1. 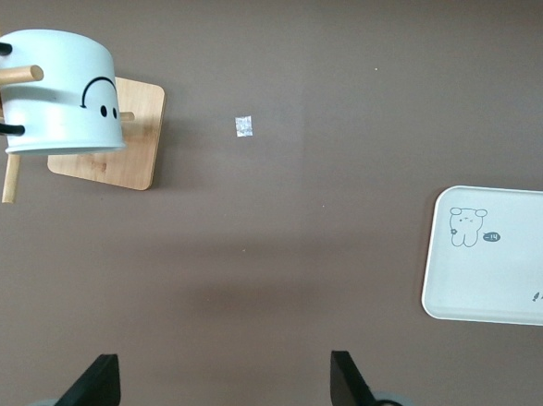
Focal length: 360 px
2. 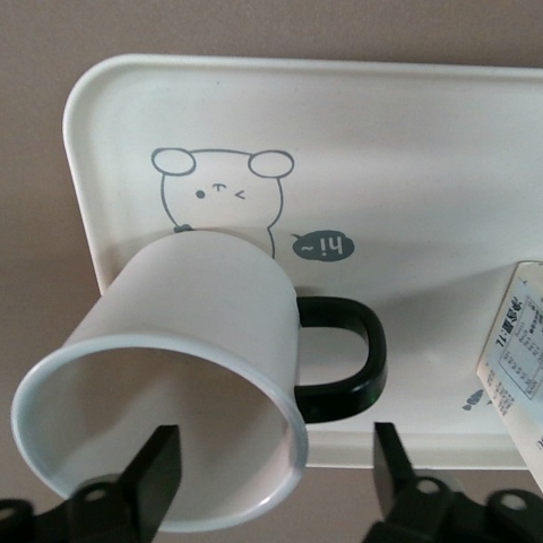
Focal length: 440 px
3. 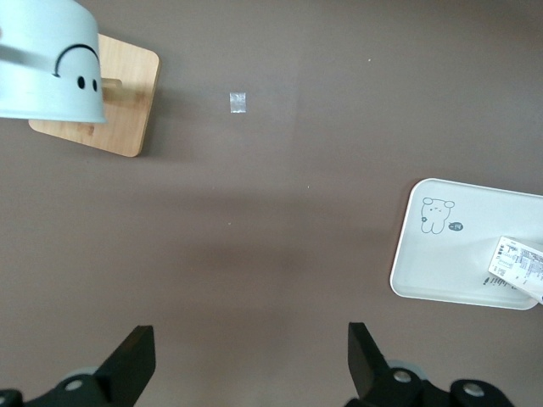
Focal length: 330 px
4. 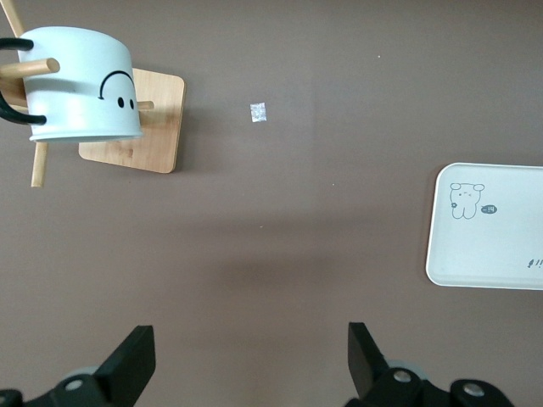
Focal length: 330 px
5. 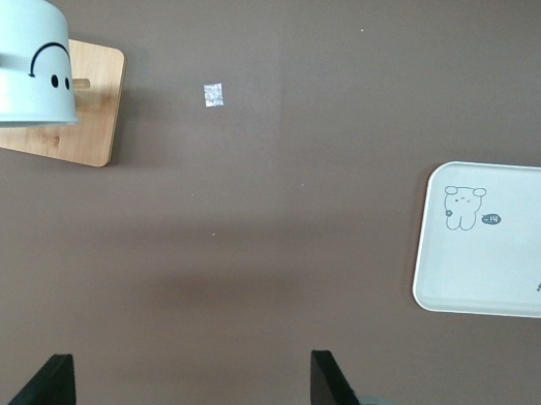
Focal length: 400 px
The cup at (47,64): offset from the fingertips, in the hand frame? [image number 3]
I'd say 0.148 m to the left, 0.156 m up and 0.077 m forward.
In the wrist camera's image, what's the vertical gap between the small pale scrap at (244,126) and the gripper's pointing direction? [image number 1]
Shift 0.181 m up to line up.
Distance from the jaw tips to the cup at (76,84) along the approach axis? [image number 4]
0.117 m ahead.
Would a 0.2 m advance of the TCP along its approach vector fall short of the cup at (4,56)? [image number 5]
No.
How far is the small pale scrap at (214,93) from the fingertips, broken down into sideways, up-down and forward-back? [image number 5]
The fingertips need to go 0.002 m to the right, 0.187 m up and 0.401 m forward.
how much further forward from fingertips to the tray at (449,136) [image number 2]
I'd say 0.025 m.
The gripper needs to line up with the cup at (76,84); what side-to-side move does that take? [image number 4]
Approximately 0.152 m to the left.
